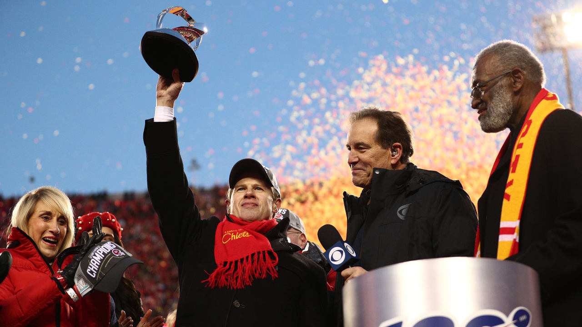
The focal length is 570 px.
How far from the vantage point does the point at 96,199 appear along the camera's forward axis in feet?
76.9

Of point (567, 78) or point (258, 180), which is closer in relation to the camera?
point (258, 180)

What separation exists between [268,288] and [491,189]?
1.27m

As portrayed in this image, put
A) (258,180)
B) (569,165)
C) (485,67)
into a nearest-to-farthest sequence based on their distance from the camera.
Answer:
(569,165), (485,67), (258,180)

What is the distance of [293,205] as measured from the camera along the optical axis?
21938 millimetres

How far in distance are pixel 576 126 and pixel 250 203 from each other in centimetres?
187

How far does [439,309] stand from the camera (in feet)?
5.31

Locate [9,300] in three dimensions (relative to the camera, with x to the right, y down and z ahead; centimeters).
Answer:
(-146, 71, 296)

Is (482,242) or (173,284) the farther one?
(173,284)

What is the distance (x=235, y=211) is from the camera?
11.5 ft

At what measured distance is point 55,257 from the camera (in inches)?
136

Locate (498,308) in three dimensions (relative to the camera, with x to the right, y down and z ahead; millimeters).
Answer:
(591, 413, 1629)

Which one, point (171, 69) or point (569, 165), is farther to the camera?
point (171, 69)

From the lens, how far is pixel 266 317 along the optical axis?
3.00 metres

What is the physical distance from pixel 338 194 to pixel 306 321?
18.2m

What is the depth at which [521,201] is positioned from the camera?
7.88 ft

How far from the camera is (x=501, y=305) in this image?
64.4 inches

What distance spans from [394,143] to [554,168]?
1213mm

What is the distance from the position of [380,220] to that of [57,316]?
1.84 meters

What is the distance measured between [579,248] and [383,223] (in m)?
1.09

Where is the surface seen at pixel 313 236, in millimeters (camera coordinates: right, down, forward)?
(736, 2402, 18703)

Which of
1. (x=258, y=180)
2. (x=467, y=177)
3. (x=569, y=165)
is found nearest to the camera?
(x=569, y=165)

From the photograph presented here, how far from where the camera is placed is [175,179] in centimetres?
321
